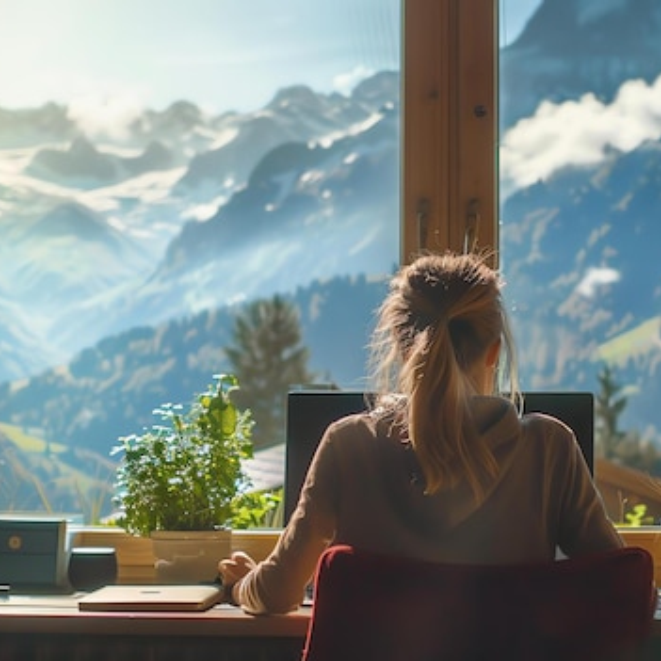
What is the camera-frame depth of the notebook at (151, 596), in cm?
273.8
